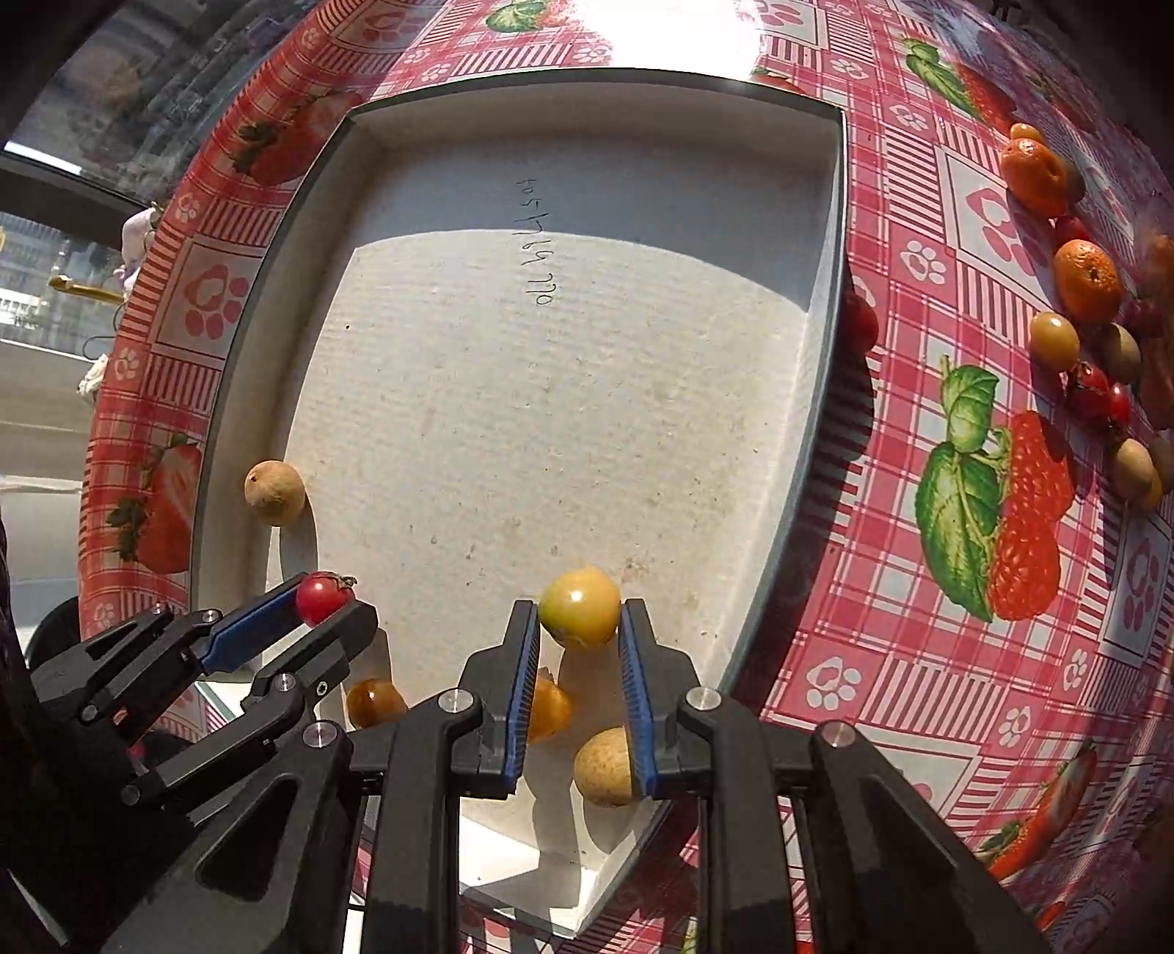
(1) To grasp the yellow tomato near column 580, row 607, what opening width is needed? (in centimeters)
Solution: I'd say 2.1 cm.
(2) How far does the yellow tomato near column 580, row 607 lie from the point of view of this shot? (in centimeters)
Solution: 10.8 cm or so.
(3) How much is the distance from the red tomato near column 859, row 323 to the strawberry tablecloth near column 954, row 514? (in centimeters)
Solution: I get 6.7 cm.
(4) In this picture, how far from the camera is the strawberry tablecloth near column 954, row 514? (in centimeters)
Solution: Its depth is about 10.5 cm.
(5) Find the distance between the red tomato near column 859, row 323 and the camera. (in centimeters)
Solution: Estimated at 10.0 cm.
